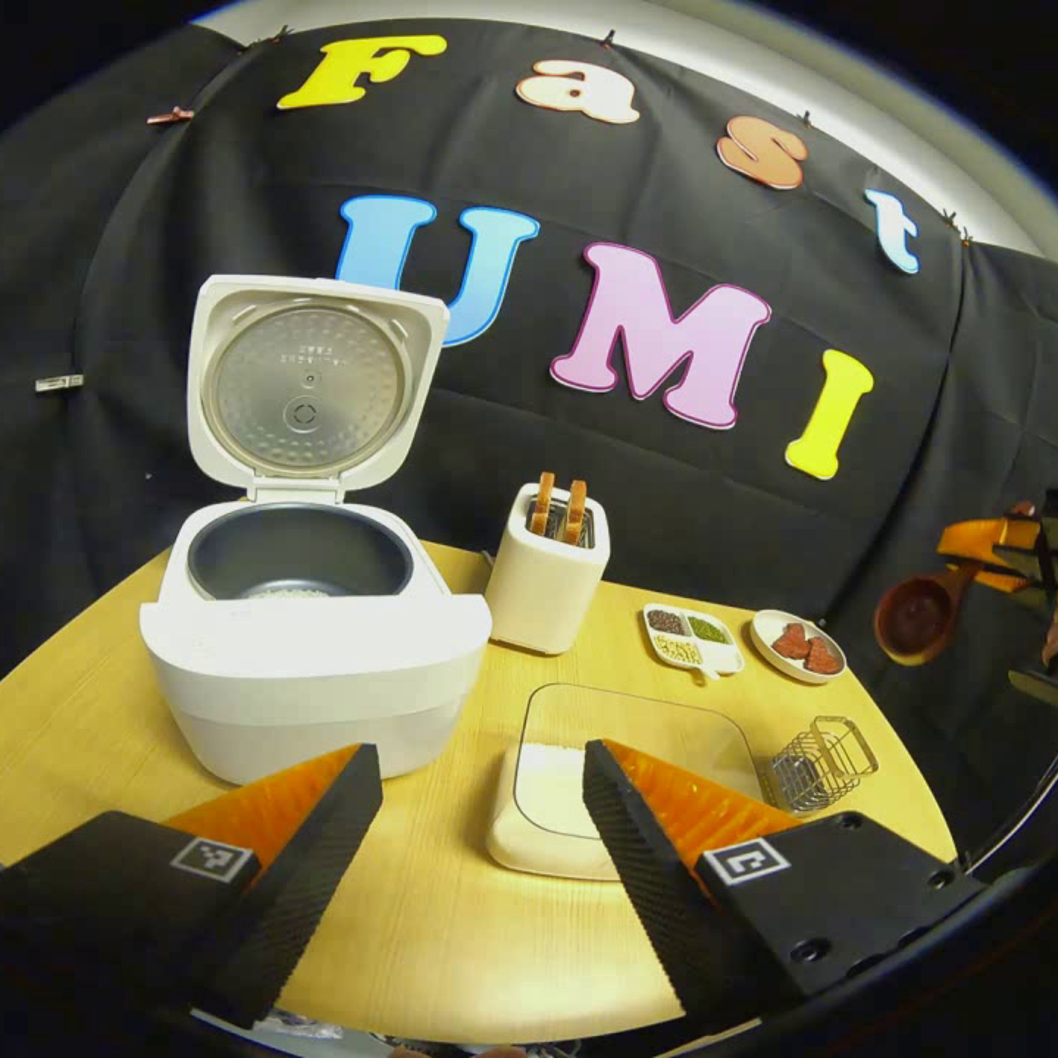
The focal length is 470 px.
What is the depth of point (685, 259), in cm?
60.6
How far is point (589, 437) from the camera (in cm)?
75.3
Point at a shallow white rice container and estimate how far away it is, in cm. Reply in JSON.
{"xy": [548, 794], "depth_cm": 35.1}
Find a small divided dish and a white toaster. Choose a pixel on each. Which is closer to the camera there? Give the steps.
Small divided dish: pixel (691, 635), depth ≈ 64.7 cm
White toaster: pixel (545, 576), depth ≈ 51.8 cm
Comparison: 51.8 < 64.7
Closer to the camera: white toaster
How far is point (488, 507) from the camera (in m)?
0.808
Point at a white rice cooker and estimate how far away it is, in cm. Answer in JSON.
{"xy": [313, 661], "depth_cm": 23.5}
